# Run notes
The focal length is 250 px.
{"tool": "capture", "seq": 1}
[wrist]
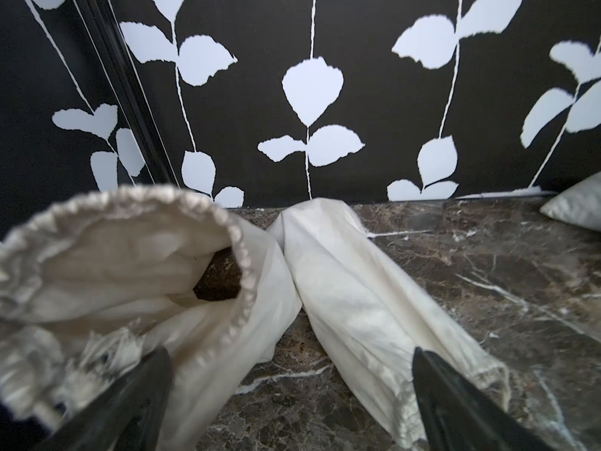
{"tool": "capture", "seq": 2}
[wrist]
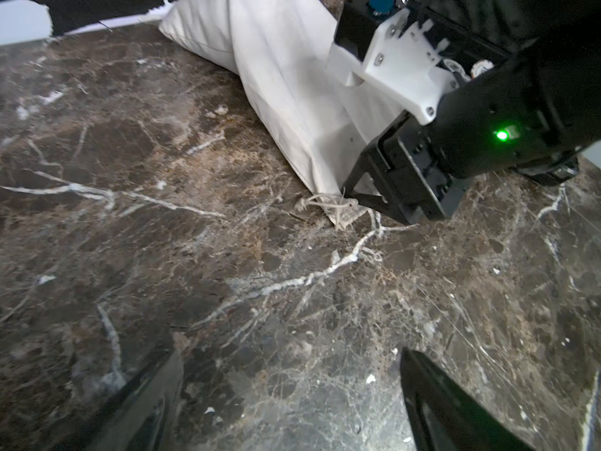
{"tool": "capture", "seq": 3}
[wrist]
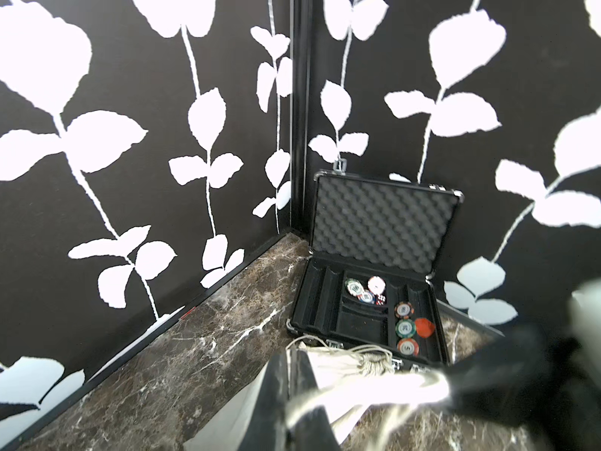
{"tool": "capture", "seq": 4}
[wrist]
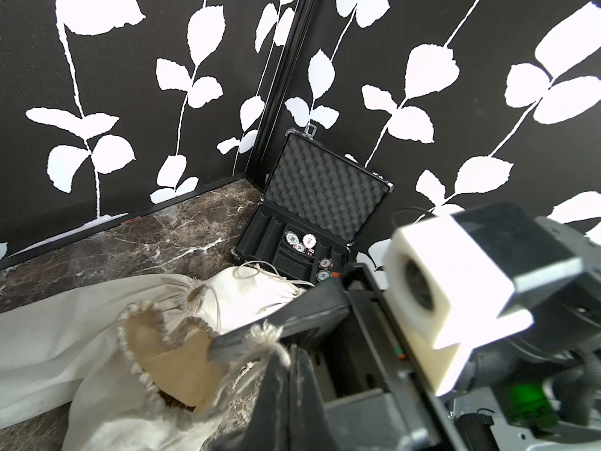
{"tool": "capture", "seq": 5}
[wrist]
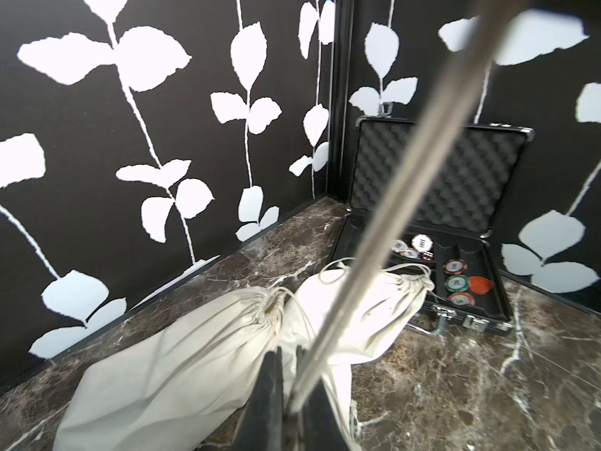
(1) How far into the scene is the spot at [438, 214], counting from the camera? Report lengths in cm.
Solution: 57.6 centimeters
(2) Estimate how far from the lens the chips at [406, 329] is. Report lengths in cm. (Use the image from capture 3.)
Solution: 53.0 centimeters
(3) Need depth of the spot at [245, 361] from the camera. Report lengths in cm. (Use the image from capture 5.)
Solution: 27.7 centimeters
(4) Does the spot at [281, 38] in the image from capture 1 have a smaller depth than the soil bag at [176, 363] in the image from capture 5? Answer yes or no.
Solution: no
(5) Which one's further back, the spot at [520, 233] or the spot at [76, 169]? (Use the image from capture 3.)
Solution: the spot at [520, 233]
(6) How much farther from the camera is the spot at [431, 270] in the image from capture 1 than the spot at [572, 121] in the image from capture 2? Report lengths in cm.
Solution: 25.9 centimeters
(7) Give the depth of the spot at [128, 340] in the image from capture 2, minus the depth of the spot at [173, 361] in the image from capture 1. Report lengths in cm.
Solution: 6.8 centimeters
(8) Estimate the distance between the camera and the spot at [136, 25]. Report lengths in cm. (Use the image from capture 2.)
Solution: 30.6 centimeters
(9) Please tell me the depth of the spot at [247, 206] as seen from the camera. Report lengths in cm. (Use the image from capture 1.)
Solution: 55.8 centimeters
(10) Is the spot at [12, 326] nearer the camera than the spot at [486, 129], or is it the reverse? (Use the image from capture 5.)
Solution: the spot at [12, 326]
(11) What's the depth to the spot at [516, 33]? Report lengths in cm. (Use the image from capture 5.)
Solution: 42.6 centimeters
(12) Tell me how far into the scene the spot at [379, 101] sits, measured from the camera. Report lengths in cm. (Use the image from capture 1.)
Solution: 43.2 centimeters
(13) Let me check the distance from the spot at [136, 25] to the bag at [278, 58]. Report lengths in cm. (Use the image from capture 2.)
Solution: 20.2 centimeters
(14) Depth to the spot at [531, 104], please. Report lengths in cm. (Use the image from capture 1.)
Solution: 43.6 centimeters
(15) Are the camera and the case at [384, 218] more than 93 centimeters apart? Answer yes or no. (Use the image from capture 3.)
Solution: no
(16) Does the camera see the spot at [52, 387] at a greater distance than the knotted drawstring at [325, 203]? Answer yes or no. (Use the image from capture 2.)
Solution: no
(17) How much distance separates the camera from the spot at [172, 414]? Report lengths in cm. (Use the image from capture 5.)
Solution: 24.4 centimeters
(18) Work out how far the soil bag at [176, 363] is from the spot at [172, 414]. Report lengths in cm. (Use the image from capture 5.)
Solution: 5.1 centimeters
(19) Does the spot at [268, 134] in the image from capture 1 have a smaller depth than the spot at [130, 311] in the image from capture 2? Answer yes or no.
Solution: no
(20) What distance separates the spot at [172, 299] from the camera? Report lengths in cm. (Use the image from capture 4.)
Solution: 33.9 centimeters
